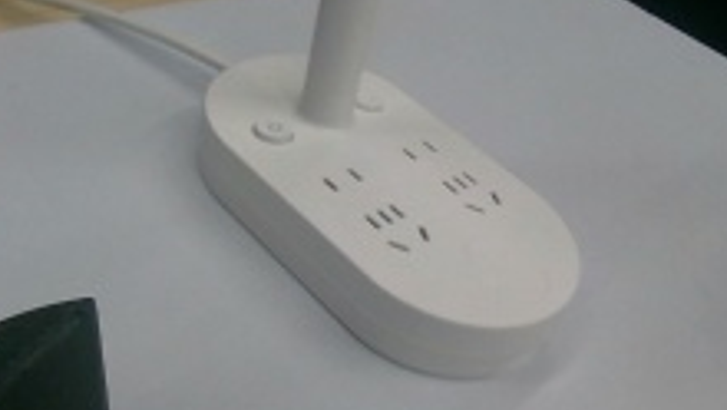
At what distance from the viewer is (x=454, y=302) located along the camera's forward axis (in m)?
0.243

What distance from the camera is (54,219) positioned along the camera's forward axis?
274 millimetres

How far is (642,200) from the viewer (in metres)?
0.375

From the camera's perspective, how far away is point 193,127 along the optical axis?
33.5 centimetres

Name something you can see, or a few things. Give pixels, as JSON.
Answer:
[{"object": "white cord", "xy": [47, 1]}]

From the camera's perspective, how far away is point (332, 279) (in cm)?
25.8

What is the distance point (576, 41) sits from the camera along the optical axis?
0.509m

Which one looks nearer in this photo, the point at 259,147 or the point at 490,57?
the point at 259,147

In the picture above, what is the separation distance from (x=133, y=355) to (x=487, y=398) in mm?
123

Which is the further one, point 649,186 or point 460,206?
point 649,186

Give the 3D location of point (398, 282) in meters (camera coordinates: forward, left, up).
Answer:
(0.245, -0.012, -0.027)

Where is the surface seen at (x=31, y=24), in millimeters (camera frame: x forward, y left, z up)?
(406, 180, 97)

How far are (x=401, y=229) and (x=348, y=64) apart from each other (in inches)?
2.74

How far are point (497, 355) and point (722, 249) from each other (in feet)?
0.583

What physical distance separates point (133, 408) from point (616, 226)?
243 millimetres

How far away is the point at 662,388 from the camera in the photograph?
0.902ft

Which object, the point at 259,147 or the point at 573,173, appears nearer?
the point at 259,147

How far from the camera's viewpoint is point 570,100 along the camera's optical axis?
44.0 centimetres
